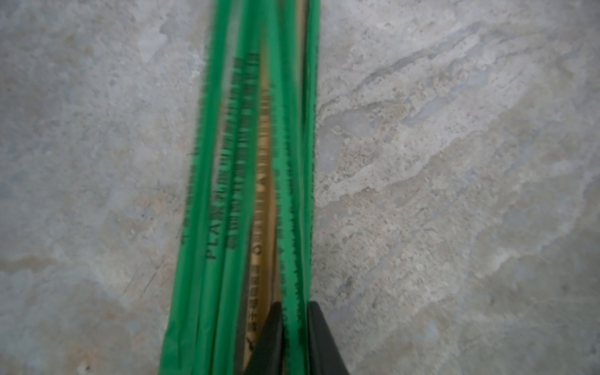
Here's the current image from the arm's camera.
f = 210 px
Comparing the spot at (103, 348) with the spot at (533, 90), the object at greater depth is the spot at (533, 90).
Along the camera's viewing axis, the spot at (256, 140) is 103 millimetres out.
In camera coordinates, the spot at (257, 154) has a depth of 102 millimetres.
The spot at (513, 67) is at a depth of 125 millimetres.
